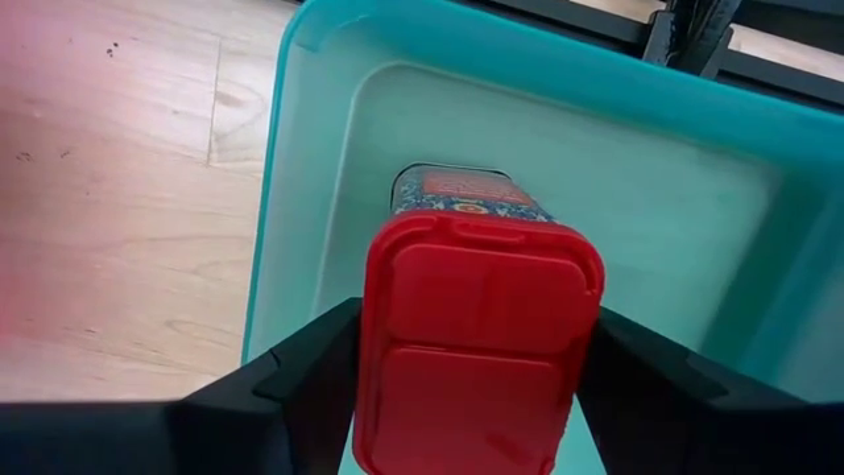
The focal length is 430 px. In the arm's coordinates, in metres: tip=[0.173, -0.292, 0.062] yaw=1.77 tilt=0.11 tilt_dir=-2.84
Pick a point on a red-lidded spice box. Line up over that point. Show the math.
Red-lidded spice box: at (471, 346)
Where the gripper would land: (466, 312)
Error right in the image: about -0.001 m
Error up in the image: about 0.002 m
Image right, in the arm's axes = (cos(yaw), sin(yaw)) = (cos(1.77), sin(1.77)) = (-0.198, 0.980)
Image up, in the arm's axes = (-sin(yaw), cos(yaw)) = (-0.980, -0.198)
Move = error right * image right + error up * image up = -0.001 * (-0.198, 0.980) + 0.002 * (-0.980, -0.198) = (-0.002, -0.001) m
New position = tip + move = (0.173, -0.292) + (-0.002, -0.001) = (0.171, -0.293) m
Length of the move = sqrt((-0.002)^2 + (-0.001)^2) = 0.002 m
Already lined up (within 0.02 m)? 0.002 < 0.02, so yes
